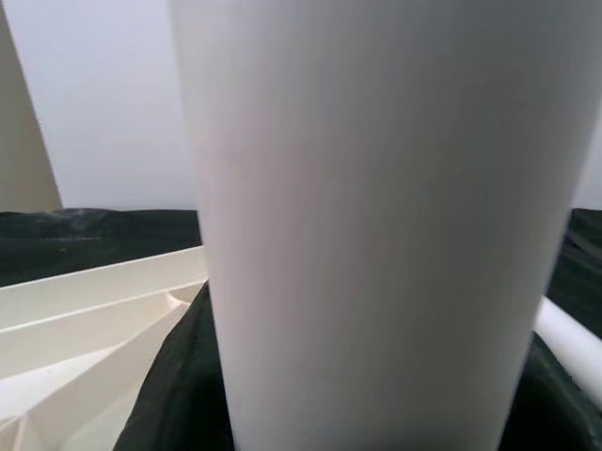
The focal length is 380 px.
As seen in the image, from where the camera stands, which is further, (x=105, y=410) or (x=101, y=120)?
(x=101, y=120)

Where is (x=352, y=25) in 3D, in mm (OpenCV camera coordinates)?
(5, -20, 38)

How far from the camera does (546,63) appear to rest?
1.69 inches

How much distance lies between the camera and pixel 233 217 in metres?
0.051

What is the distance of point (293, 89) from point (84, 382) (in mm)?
243

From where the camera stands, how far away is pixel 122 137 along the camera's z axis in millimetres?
396

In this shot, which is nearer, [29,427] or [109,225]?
[29,427]

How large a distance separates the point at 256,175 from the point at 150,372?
4.1 centimetres

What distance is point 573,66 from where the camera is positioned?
0.150 feet

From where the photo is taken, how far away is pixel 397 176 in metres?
0.043

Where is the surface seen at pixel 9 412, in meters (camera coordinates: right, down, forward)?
(-0.159, 0.104, 0.206)

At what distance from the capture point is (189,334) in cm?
6.7

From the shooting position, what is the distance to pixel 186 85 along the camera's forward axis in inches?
2.05

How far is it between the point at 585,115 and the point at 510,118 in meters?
0.021

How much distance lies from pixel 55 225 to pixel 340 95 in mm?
490

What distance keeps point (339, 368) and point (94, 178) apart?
43.1 cm

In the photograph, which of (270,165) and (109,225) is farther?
(109,225)

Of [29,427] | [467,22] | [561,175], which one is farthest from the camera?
[29,427]

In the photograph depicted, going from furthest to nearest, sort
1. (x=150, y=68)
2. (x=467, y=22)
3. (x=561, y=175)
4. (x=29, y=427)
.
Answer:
1. (x=150, y=68)
2. (x=29, y=427)
3. (x=561, y=175)
4. (x=467, y=22)

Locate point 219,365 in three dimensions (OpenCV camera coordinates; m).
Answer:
(-0.014, 0.024, 0.063)

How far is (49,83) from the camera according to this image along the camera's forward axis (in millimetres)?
381

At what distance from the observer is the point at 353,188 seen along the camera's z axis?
44mm
